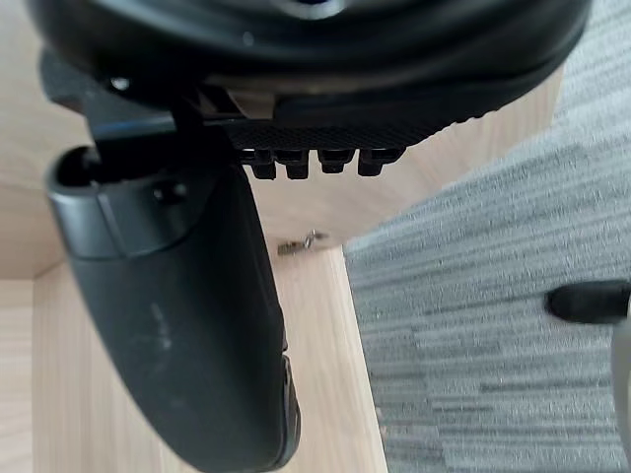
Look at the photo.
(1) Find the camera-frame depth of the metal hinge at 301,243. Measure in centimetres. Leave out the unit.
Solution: 56.9
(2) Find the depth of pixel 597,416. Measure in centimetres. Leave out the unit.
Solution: 44.3
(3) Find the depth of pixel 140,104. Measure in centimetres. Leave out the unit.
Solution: 4.7
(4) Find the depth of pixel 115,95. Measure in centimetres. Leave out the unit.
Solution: 4.8
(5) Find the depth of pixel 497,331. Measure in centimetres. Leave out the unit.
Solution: 52.9
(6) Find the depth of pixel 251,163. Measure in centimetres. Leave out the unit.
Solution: 12.1
